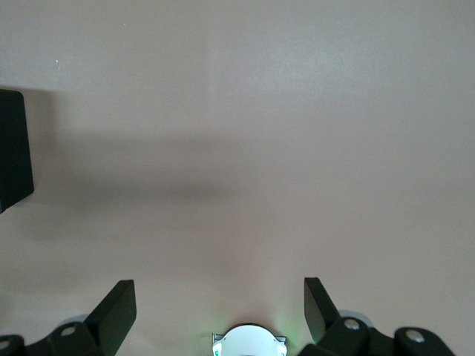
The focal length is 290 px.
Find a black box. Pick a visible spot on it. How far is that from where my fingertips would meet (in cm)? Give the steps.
Where the fingertips would meet: at (220, 283), depth ≈ 16.4 cm
Black box: at (15, 161), depth ≈ 56.4 cm
Ahead = object depth - fingertip depth = 56.4 - 16.4 = 40.0 cm
Right of the fingertips ≈ -43.3 cm
Down from the fingertips ≈ -9.5 cm
Distance = sqrt(ahead^2 + right^2 + down^2) = sqrt(40.0^2 + (-43.3)^2 + (-9.5)^2) = 59.7 cm
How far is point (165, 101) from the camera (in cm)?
57.7
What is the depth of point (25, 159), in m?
0.596
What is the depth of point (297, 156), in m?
0.598
